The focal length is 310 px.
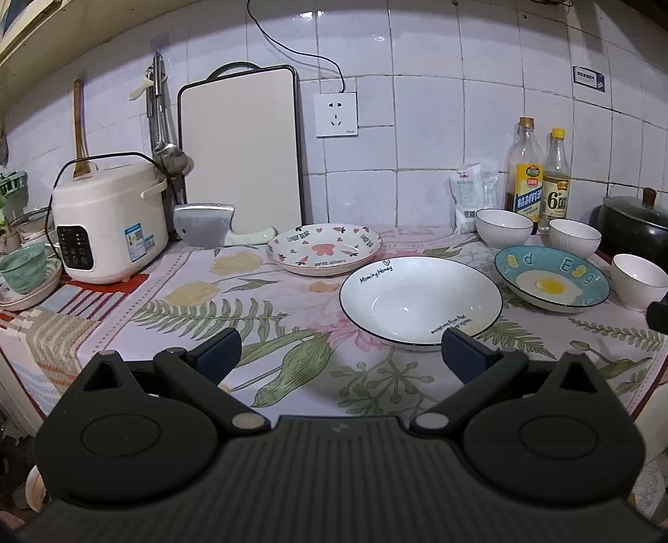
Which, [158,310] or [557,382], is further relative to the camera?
[158,310]

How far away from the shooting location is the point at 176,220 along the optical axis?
0.633 metres

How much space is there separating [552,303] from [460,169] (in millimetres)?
376

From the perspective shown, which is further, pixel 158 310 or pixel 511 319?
pixel 158 310

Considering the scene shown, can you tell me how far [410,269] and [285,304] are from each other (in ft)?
0.622

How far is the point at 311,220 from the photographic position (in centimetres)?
70.1

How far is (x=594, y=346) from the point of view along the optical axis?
28.9 centimetres

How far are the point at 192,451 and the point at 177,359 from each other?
45 mm

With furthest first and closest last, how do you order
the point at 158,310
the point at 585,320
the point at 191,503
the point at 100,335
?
1. the point at 158,310
2. the point at 100,335
3. the point at 585,320
4. the point at 191,503

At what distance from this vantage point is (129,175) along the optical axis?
468mm

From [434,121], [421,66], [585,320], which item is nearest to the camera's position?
[585,320]

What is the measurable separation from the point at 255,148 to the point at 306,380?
18.02 inches

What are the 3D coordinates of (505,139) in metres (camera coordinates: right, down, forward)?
(0.383, -0.292, 0.580)

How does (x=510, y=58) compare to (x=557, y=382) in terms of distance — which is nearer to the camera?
(x=557, y=382)

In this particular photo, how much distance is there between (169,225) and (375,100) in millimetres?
535

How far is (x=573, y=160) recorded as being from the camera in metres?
0.589

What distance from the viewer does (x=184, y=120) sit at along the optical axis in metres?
0.530

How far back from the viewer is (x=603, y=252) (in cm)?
51.3

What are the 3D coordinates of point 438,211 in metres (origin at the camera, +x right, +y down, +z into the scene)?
(0.236, -0.135, 0.674)

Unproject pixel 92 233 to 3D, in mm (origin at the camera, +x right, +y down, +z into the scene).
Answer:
(-424, -62, 427)

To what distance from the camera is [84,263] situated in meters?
0.455

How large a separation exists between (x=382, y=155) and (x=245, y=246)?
346mm

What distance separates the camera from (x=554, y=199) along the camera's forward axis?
22.49 inches
